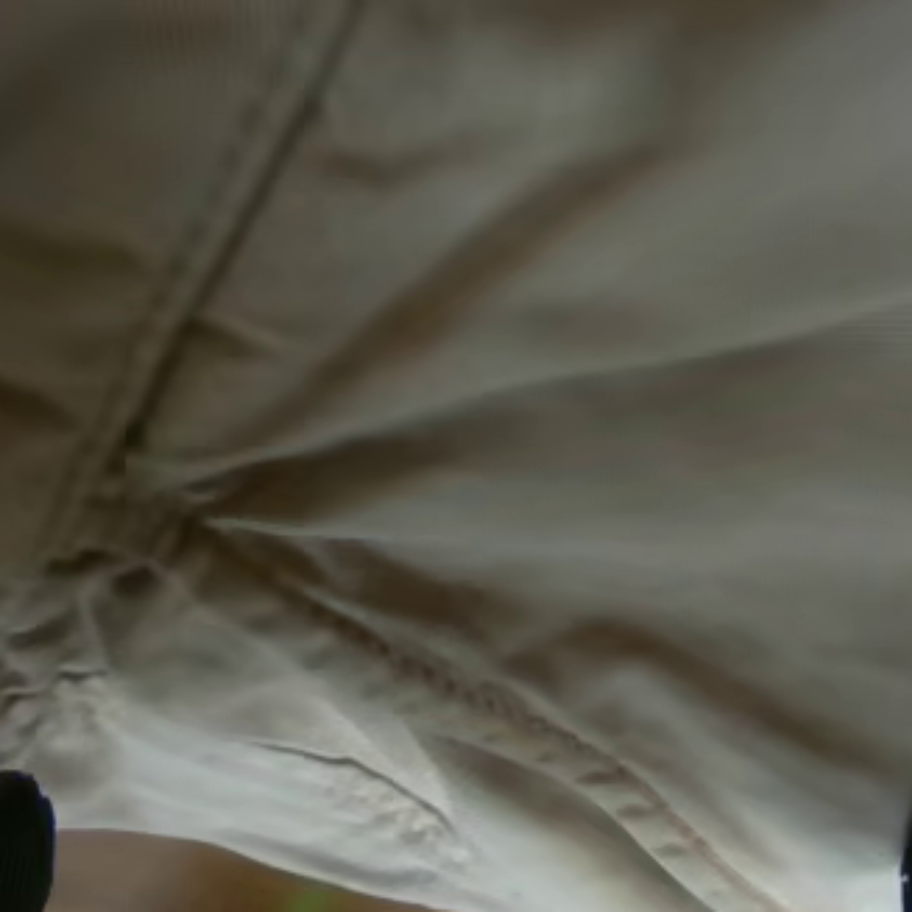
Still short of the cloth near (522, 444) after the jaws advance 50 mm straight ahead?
no
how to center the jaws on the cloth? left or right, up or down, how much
The offset is 5 mm right and 35 mm up.
